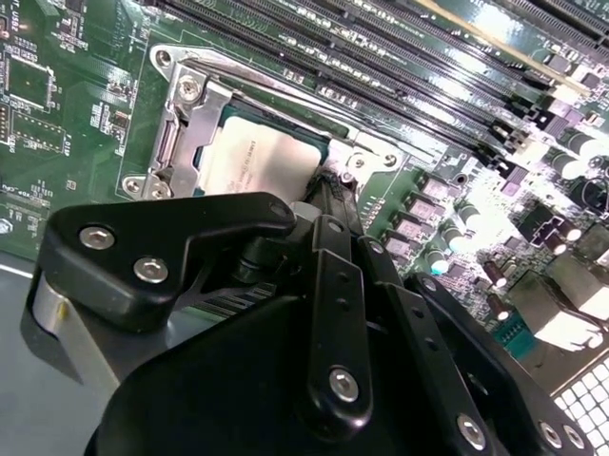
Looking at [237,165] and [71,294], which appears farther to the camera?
[237,165]

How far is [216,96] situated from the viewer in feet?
0.45

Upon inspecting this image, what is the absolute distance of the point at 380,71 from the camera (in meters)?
0.14

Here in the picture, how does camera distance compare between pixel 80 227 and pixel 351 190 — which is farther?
pixel 351 190

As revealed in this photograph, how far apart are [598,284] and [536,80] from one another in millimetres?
89

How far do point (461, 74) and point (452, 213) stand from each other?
6.0 cm

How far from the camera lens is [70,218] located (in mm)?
74

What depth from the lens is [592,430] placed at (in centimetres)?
15.6

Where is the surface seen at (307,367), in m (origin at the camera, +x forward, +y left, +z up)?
(0.065, -0.001, -0.025)

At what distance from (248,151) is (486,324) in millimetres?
156

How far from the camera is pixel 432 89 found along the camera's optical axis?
139 mm

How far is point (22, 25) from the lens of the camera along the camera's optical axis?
5.20 inches

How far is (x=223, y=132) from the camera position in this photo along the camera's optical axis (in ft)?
0.47

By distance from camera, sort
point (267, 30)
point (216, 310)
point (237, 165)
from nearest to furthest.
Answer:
1. point (267, 30)
2. point (237, 165)
3. point (216, 310)

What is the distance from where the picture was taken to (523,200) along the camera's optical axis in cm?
16.5

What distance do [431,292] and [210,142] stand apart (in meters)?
0.10

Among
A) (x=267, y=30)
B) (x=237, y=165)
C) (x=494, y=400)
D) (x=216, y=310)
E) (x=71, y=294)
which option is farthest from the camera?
(x=216, y=310)

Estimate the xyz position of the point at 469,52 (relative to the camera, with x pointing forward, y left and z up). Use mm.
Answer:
(132, -59, 61)

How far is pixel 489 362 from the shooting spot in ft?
0.32

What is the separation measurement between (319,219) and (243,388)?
0.07 metres

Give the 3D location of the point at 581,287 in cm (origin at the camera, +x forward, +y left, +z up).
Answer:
(16.1, -12.0, -2.7)

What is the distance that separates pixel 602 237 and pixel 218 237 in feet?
0.55

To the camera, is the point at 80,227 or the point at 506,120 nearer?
the point at 80,227
